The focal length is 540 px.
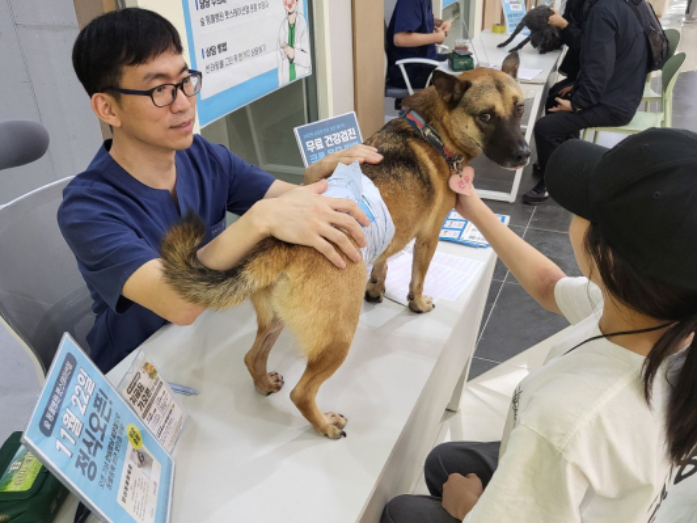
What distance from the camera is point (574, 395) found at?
2.56 feet

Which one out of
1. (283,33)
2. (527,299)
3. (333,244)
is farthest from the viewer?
(527,299)

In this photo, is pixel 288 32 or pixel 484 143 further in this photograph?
pixel 288 32

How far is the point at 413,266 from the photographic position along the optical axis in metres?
1.57

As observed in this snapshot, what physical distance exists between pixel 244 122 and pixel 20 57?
3.43 ft

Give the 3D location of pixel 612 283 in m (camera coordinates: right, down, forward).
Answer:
(0.39, 0.03, 0.80)

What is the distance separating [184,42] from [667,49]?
3655 mm

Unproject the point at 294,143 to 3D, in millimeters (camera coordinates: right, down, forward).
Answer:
(-316, -683, 3096)

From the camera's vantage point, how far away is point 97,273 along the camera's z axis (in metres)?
1.14

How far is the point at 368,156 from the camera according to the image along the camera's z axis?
1452 millimetres

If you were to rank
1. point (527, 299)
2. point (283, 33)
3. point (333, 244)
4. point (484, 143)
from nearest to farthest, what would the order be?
point (333, 244), point (484, 143), point (283, 33), point (527, 299)

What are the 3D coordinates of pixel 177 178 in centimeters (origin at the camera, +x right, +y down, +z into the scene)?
(-45, -22, 139)

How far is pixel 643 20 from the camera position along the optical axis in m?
3.53

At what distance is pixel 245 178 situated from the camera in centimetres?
161

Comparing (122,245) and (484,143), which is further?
(484,143)

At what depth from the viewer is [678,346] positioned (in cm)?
75

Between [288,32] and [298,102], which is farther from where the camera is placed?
[298,102]

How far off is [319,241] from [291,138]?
2160mm

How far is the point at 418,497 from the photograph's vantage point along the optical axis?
1187mm

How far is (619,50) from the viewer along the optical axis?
3512 mm

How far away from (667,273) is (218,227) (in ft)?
3.93

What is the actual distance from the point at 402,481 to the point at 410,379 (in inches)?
9.9

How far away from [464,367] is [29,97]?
2086mm
